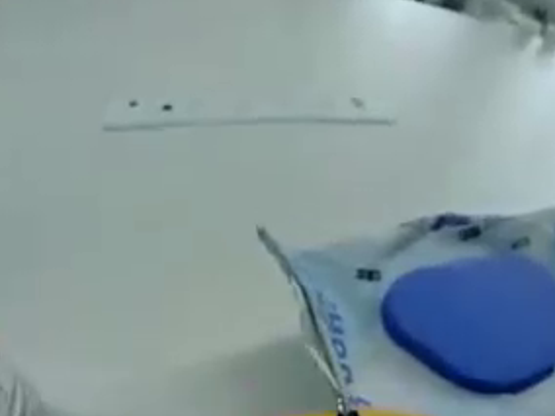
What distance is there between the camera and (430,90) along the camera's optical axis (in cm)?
50.6

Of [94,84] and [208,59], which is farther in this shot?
[208,59]

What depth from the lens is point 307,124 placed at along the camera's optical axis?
15.08 inches

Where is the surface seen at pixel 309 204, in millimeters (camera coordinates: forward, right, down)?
(302, 24, -3)

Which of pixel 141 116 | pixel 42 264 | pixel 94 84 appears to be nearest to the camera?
pixel 42 264

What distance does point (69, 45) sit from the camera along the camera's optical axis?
0.450 metres

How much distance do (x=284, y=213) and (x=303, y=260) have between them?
4.64 inches

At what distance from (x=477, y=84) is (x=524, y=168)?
223 mm

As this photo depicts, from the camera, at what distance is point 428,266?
183mm

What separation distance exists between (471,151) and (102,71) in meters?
0.408

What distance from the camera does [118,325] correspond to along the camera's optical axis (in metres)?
0.208

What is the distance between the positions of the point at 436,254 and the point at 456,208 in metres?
0.146

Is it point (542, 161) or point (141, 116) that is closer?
point (141, 116)

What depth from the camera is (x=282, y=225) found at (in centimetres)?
28.1

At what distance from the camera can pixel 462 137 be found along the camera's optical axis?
427 millimetres

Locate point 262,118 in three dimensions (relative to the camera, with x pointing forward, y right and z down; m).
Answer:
(0.377, -0.014, -0.083)

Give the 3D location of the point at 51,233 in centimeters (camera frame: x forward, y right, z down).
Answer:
(24.5, -15.0, 1.4)

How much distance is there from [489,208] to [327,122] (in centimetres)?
17.3

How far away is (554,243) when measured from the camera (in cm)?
21.1

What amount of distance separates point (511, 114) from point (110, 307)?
556mm

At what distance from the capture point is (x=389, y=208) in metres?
0.314

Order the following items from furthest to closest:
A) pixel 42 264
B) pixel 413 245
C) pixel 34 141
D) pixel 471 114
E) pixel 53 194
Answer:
1. pixel 471 114
2. pixel 34 141
3. pixel 53 194
4. pixel 42 264
5. pixel 413 245
